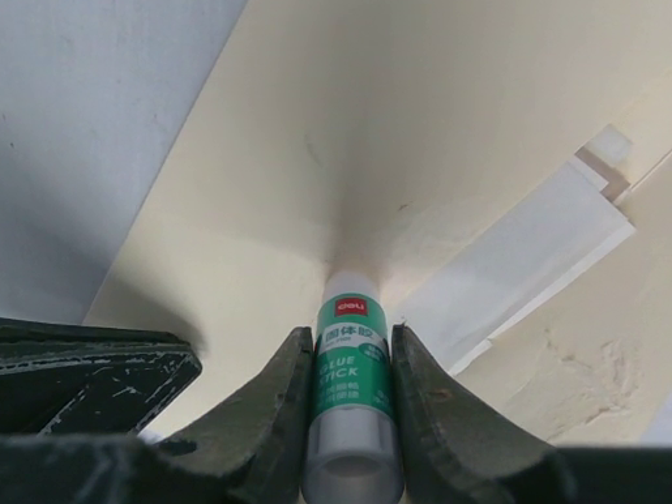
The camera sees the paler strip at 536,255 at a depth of 0.16 meters.
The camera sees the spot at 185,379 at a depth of 0.19 meters.
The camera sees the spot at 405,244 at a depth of 0.17 meters.
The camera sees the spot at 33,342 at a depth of 0.16 meters.
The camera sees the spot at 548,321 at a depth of 0.17 meters.
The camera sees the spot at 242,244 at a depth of 0.18 meters.
